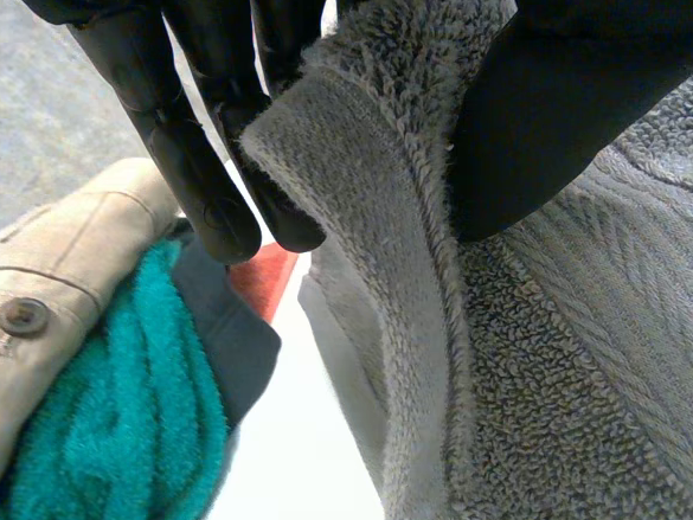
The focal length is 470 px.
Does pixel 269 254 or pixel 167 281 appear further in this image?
pixel 269 254

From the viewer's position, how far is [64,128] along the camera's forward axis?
52.7 centimetres

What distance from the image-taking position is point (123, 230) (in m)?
0.23

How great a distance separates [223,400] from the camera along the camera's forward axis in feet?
0.72

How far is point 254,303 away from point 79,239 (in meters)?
0.11

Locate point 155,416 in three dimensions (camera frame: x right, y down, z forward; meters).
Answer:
(-0.077, 0.063, 0.188)

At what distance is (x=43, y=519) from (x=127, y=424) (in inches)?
1.46

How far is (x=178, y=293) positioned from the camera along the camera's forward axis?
222 millimetres

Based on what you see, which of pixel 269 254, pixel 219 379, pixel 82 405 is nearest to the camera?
pixel 82 405

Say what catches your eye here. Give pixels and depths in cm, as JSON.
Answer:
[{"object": "teal towel", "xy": [119, 417], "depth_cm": 18.5}]

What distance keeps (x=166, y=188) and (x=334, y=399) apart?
0.501 ft

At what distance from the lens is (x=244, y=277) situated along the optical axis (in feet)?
1.02

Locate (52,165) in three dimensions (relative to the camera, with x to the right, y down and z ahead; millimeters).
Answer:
(-332, -107, 526)

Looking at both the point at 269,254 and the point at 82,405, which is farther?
the point at 269,254

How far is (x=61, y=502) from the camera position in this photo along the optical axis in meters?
0.16

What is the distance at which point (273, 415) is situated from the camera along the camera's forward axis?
218mm

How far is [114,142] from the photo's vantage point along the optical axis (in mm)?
557

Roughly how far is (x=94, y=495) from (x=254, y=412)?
74 mm
